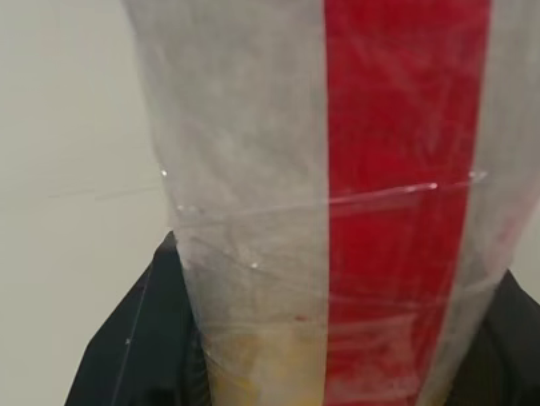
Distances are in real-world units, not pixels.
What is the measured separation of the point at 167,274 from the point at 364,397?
2.9cm

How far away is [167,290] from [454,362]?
0.037m

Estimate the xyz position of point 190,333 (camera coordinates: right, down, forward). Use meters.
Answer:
(-0.009, 0.015, 0.063)

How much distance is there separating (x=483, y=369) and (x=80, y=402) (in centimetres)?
4.6

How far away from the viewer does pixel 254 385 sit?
0.217 feet

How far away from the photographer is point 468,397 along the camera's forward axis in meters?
0.065

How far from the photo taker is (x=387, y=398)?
2.56 inches

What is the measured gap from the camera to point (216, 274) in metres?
0.064

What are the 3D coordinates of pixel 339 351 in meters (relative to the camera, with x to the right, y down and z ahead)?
(0.008, 0.017, 0.062)

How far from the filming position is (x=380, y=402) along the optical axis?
0.214ft

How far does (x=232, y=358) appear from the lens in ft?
0.216

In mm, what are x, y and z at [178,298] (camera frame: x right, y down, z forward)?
(-11, 12, 66)

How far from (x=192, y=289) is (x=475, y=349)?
0.116ft

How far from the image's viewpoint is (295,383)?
6.4 centimetres

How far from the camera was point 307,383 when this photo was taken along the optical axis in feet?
0.210

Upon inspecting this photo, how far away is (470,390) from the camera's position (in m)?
0.065

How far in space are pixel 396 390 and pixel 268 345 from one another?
0.055 ft
